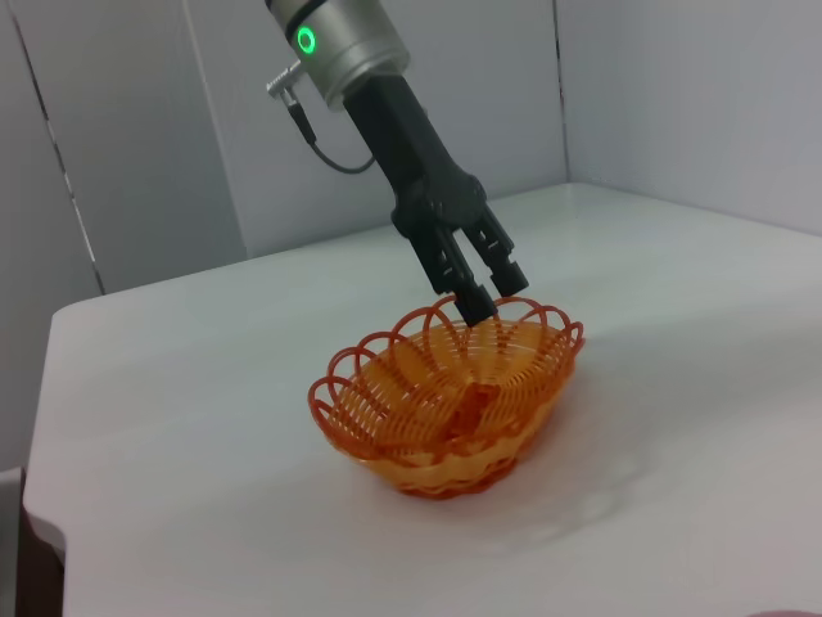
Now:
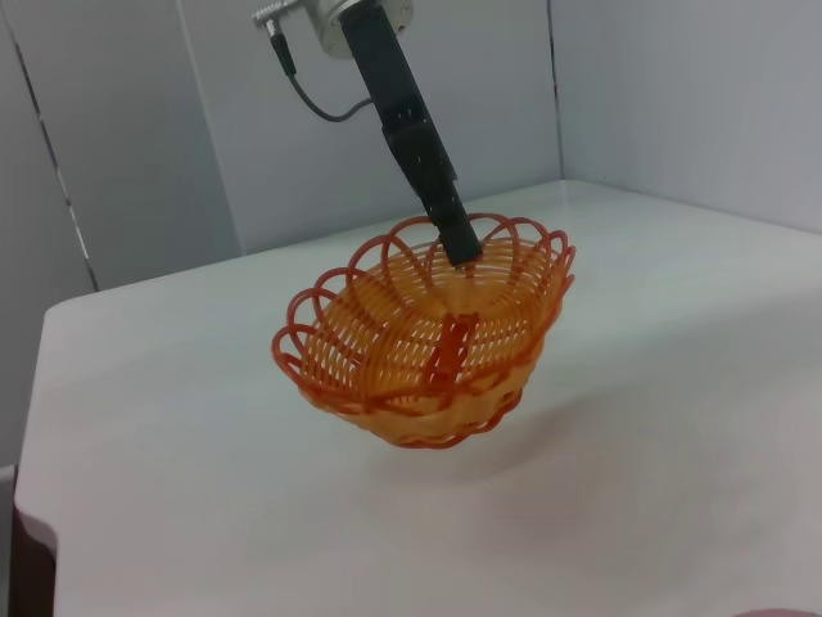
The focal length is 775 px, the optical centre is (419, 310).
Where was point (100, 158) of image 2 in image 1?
[107, 161]
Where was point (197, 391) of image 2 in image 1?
[204, 394]
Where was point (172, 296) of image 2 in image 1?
[179, 299]
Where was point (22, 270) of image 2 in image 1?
[29, 273]
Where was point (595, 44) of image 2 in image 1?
[600, 47]
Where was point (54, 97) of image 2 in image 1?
[61, 100]
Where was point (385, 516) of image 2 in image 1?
[393, 519]
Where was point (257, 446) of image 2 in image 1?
[265, 449]
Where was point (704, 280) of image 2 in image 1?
[710, 284]
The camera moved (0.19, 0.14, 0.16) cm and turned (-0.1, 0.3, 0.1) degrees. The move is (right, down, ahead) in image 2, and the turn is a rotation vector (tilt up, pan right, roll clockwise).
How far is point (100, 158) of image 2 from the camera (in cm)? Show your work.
Match in image 1: (107, 161)
Lens distortion: small
With the camera's turn undone = (107, 161) rotated by (0.1, -0.3, -0.1) degrees = (102, 160)
Shift in x = 102 - 100 = 2 px, too small to triangulate
Estimated depth ≈ 96.5 cm
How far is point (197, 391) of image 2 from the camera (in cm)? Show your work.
Match in image 1: (204, 394)
Lens distortion: small
With the camera's turn undone = (204, 394) rotated by (0.1, -0.3, -0.1) degrees = (200, 393)
Shift in x = 200 - 197 = 3 px, too small to triangulate
Estimated depth ≈ 52.5 cm
